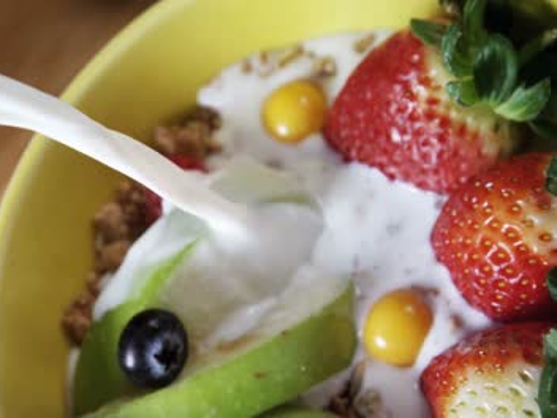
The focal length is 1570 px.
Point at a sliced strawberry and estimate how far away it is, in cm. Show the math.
Pixel: (413, 119)
Opposite edges: (345, 84), (494, 162)
Size in the image = √((494 − 345)² + (162 − 84)²) = 168 px
Physical size ≈ 3.4 cm
Depth = focal length × physical size / size in the image = 1570 × 3.4 / 168 = 31.8 cm
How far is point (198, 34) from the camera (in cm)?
33.9
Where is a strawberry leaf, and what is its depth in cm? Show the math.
Pixel: (496, 70)
Opposite edges: (492, 105), (499, 35)
Size in the image = √((499 − 492)² + (105 − 35)²) = 70 px
Physical size ≈ 1.3 cm
Depth = focal length × physical size / size in the image = 1570 × 1.3 / 70 = 29.2 cm
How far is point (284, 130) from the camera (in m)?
0.339
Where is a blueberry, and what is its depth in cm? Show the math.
Pixel: (152, 349)
Opposite edges: (144, 387), (162, 309)
Size in the image = √((162 − 144)² + (387 − 309)²) = 80 px
Physical size ≈ 1.5 cm
Depth = focal length × physical size / size in the image = 1570 × 1.5 / 80 = 29.4 cm
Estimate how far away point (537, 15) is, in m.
0.315
